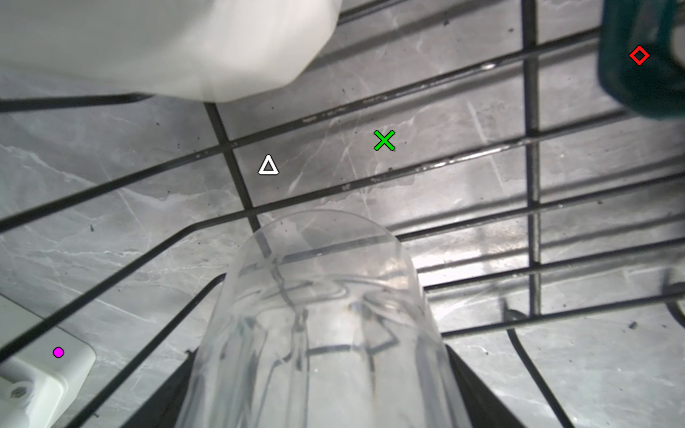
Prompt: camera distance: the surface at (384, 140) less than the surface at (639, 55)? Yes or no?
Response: no

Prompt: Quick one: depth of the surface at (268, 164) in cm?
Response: about 12.1 centimetres

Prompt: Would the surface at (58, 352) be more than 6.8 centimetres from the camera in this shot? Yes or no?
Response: yes

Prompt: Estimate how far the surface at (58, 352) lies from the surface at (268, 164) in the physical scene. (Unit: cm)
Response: about 17.5 centimetres

